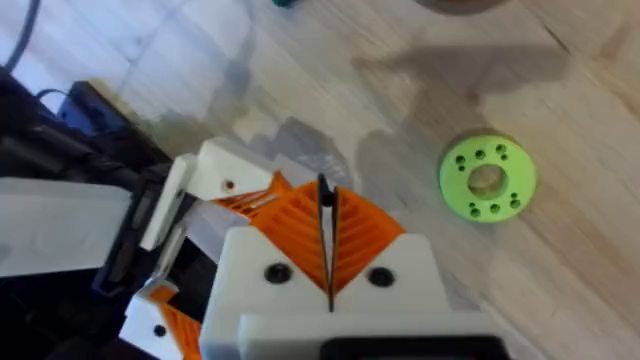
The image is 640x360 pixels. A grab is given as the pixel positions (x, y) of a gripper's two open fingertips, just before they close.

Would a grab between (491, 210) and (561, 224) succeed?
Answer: No

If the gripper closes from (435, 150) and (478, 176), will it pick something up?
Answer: Yes

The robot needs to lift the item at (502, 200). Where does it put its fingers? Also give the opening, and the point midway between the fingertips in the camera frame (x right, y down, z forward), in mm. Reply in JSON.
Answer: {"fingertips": [[436, 203], [482, 176]], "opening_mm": 54, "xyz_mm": [141, 16, 384]}

